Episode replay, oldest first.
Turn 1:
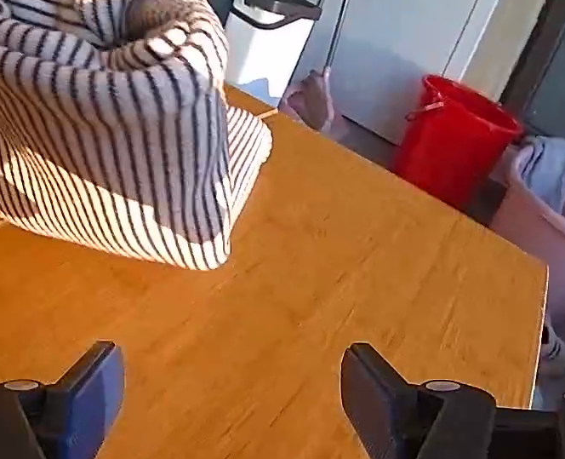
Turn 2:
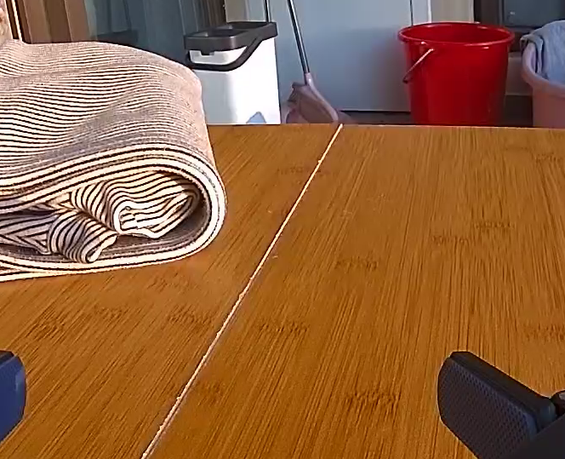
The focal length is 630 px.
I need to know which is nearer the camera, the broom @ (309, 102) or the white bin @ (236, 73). white bin
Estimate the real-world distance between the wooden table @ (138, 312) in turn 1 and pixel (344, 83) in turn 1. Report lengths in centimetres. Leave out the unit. 207.8
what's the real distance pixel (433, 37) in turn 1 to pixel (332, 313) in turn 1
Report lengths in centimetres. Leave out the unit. 193.8
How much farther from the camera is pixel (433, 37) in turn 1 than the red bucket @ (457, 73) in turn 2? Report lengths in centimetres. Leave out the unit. 36.1
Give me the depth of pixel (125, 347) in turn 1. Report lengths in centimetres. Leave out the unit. 26.6
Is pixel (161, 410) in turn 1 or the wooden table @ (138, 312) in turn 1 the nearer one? pixel (161, 410) in turn 1
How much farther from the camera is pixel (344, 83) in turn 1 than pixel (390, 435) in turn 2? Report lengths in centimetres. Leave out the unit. 206.4
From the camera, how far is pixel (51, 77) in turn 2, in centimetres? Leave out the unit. 36.2
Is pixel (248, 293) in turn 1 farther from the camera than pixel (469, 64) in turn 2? no
